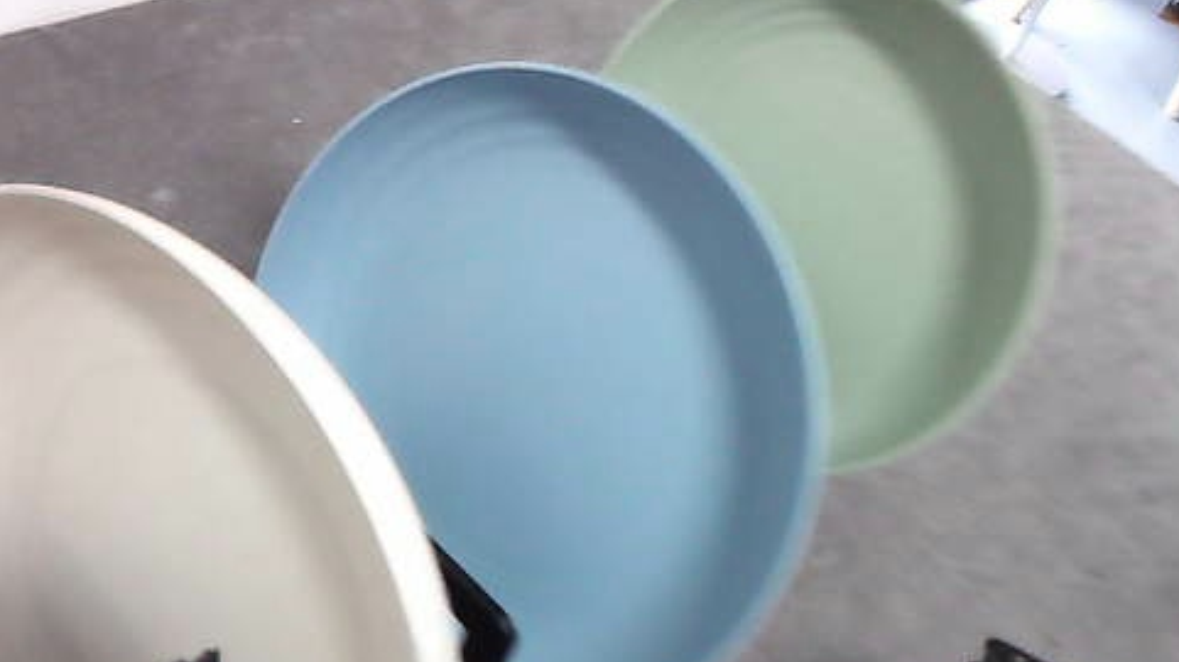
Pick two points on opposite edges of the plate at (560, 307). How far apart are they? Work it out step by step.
Physical size ≈ 19.7 cm
Opposite edges: (426, 81), (723, 659)
Apparent size = sqrt((723 - 426)^2 + (659 - 81)^2) = 650 px
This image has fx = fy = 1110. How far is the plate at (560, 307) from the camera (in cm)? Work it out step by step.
Distance from the camera = focal length * physical size / apparent size = 1110 * 19.7 / 650 = 33.6 cm
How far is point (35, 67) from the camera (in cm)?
53.1
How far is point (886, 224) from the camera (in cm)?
43.6
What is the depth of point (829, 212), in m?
0.446
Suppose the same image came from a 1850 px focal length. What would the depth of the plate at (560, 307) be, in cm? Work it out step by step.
Distance from the camera = focal length * physical size / apparent size = 1850 * 19.7 / 650 = 56.1 cm
